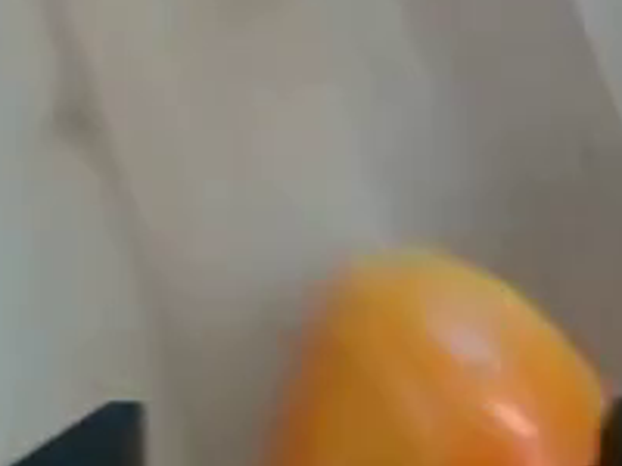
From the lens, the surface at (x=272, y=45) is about 19.2 cm away.
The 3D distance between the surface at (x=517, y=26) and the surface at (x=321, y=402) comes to 7.8 cm.
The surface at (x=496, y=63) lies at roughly 18.6 cm from the camera.
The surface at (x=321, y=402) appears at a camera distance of 15.8 cm.
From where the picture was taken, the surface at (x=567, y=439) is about 15.0 cm away.
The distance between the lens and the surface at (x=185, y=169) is 19.4 cm.
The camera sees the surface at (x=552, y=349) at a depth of 15.7 cm.
